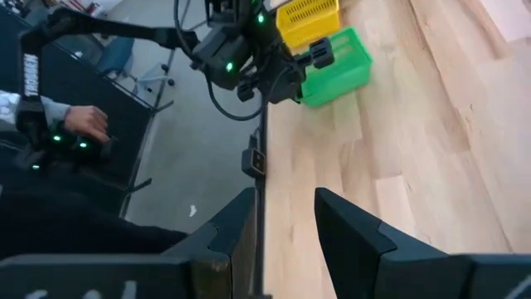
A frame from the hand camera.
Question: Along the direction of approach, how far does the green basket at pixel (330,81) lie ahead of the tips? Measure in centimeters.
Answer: Around 42 cm to go.

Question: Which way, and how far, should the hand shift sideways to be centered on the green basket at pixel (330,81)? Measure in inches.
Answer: Roughly 4 in to the right.

